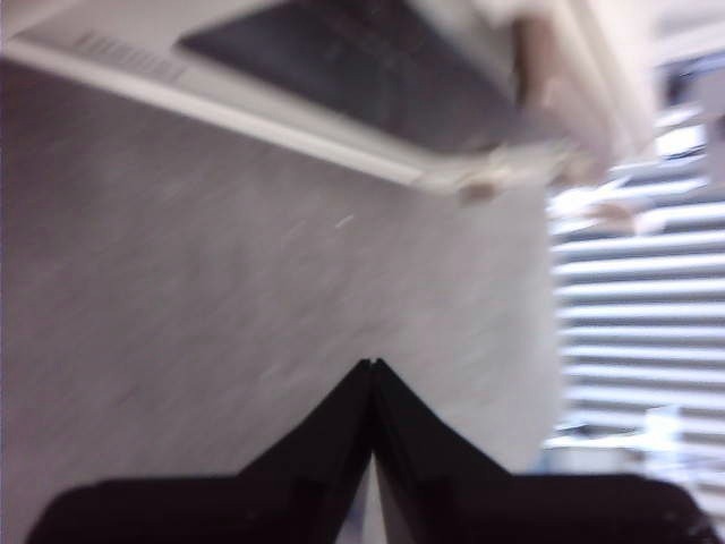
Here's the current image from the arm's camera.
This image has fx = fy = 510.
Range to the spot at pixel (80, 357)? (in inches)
about 8.8 in
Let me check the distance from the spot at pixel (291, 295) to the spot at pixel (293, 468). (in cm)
about 25.9 cm
